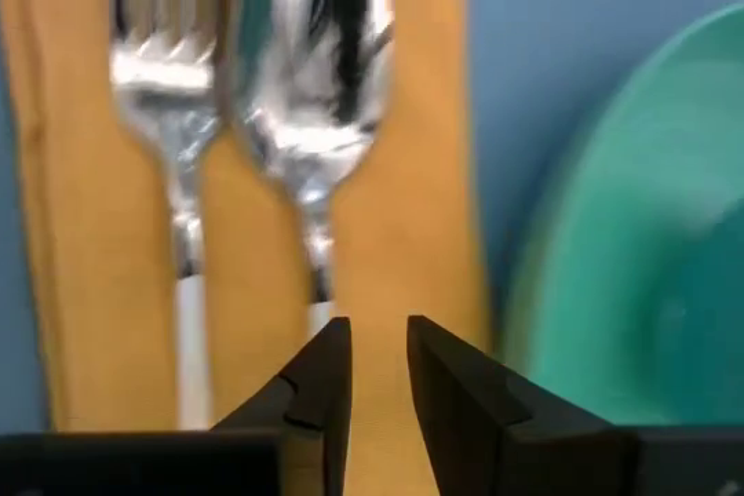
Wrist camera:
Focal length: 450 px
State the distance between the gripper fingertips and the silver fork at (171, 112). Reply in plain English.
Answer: Looks like 7.0 cm.
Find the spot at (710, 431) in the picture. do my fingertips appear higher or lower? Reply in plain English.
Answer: The fingertips are higher in the picture.
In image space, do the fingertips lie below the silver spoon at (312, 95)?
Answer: Yes.
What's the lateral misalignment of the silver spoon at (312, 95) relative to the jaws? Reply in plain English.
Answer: Looks like 1.5 cm to the left.
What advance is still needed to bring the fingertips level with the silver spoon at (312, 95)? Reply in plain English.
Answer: Something like 2.2 cm.
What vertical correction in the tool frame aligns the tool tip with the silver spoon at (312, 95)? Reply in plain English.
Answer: You need 5.4 cm up.
